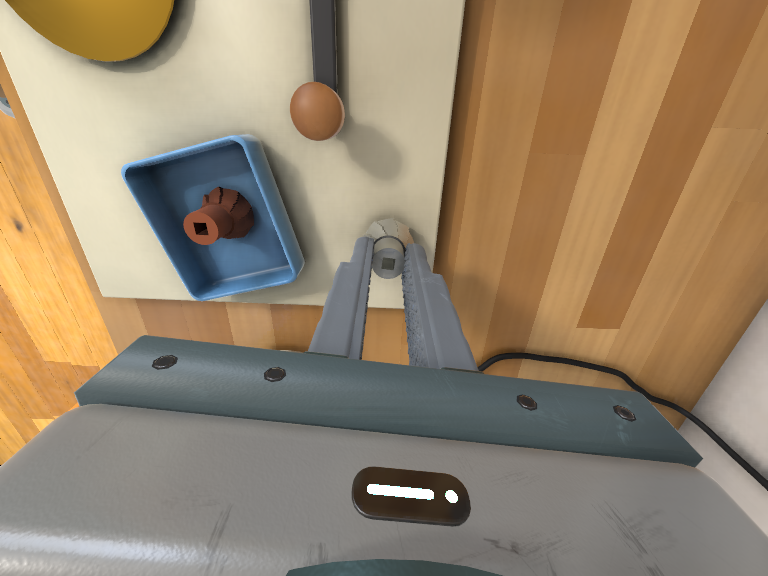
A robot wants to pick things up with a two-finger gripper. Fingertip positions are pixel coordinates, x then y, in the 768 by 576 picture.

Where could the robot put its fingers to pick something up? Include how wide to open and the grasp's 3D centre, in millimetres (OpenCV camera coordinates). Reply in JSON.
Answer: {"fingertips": [[321, 158], [327, 64]], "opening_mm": 50, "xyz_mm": [-36, -105, 191]}

